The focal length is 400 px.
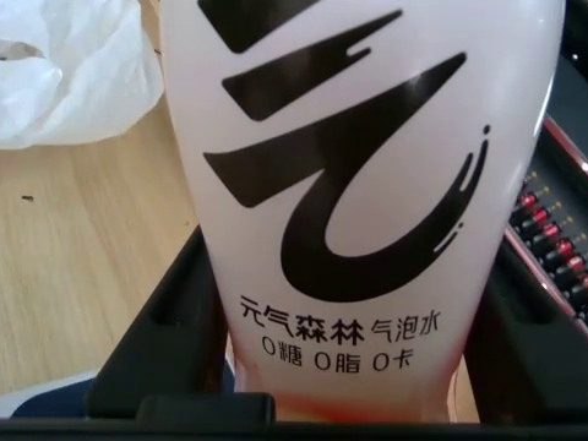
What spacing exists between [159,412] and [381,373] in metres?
0.042

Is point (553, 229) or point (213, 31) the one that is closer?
point (213, 31)

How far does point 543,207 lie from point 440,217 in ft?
5.979

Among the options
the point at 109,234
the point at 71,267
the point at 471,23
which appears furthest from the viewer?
the point at 109,234

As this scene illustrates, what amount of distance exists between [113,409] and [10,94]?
0.219 metres

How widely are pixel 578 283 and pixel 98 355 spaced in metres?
1.771

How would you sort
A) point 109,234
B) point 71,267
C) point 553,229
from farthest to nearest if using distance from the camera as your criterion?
point 553,229 → point 109,234 → point 71,267

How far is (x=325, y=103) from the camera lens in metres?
0.055

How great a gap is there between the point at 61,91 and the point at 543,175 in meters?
1.826

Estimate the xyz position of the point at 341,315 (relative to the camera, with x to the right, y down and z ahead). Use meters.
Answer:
(0.009, 0.017, 0.072)

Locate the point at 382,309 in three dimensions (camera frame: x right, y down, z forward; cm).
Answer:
(1.6, 1.6, 7.1)

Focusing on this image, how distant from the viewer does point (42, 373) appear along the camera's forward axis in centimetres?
18.6

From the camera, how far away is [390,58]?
0.168 feet

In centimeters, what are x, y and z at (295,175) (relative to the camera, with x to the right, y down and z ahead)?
(0.0, -0.7, 6.1)

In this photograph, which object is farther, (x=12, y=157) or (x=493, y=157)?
(x=12, y=157)

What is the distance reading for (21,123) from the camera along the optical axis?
0.198 meters

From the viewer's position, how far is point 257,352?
0.084 meters

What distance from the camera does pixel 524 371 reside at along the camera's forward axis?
0.218ft

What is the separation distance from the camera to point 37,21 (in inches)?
10.55

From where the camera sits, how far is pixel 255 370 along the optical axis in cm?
8.8

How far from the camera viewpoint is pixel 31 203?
0.239 metres

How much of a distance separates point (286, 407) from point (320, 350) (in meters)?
0.021
